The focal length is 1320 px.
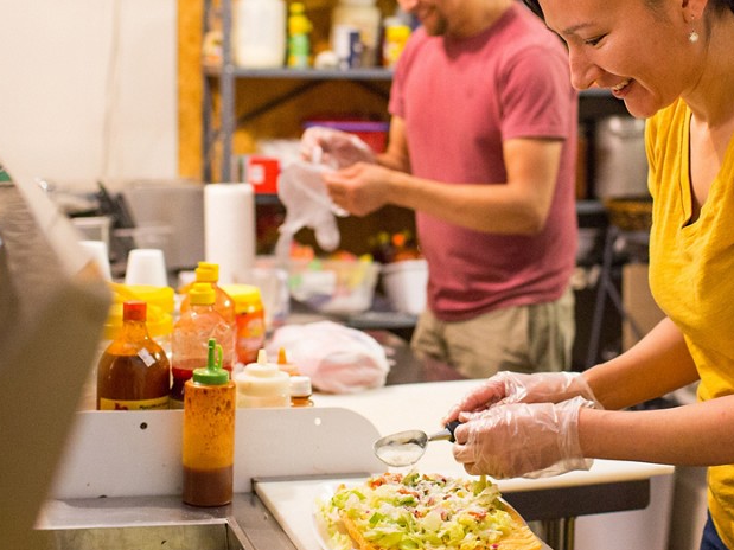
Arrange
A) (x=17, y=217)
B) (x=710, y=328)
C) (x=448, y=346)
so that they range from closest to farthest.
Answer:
(x=17, y=217)
(x=710, y=328)
(x=448, y=346)

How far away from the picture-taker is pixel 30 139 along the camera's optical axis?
15.8ft

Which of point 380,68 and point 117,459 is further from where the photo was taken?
point 380,68

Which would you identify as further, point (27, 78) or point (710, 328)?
point (27, 78)

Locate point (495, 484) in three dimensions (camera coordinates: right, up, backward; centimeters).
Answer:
(18, -29, -186)

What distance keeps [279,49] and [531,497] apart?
2.82 m

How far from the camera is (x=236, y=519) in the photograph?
1.87 meters

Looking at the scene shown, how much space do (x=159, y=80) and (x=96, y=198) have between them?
91 cm

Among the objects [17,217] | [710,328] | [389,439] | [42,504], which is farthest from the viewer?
[389,439]

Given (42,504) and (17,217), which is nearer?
(42,504)

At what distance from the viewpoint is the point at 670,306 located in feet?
5.49

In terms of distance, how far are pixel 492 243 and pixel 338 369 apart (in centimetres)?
74

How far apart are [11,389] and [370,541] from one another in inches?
39.5

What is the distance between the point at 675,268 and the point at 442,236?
1.66 m

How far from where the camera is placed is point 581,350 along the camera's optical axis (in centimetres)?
521

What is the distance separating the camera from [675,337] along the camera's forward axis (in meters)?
1.87

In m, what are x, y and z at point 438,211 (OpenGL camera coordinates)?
(0.17, 0.15, -3.07)

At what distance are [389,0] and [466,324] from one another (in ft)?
6.83

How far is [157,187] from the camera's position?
4623 millimetres

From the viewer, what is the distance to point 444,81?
3315 millimetres

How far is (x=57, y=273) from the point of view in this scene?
0.82 m

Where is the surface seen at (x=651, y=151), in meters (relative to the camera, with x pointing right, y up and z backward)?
(0.40, 0.18, -1.84)

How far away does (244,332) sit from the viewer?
2542 millimetres
